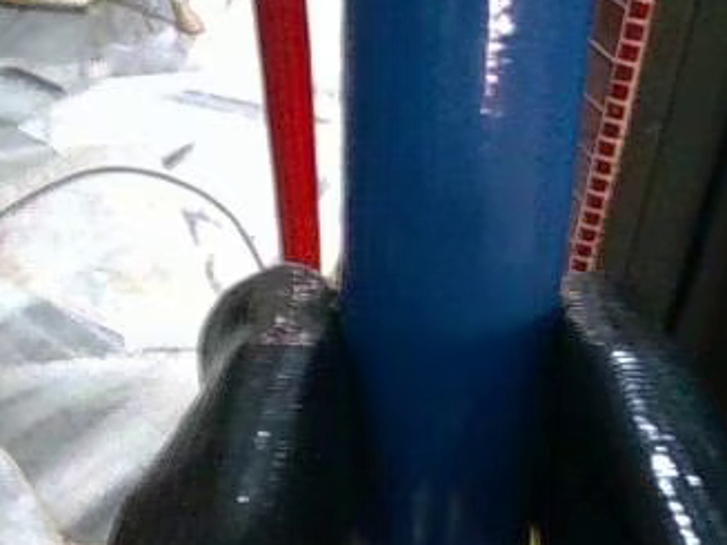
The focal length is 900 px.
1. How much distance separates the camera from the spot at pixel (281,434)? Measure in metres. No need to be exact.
0.07 m
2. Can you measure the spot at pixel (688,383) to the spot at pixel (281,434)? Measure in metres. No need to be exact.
0.03 m
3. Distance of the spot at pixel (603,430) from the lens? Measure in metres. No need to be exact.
0.07 m
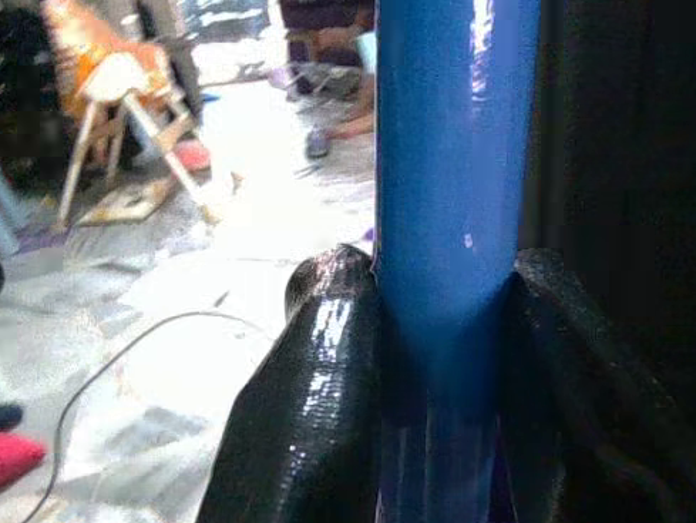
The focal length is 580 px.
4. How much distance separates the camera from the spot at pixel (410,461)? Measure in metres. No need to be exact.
0.09 m
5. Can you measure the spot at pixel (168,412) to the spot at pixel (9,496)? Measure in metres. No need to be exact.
0.32 m
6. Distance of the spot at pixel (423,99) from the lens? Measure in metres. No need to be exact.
0.07 m
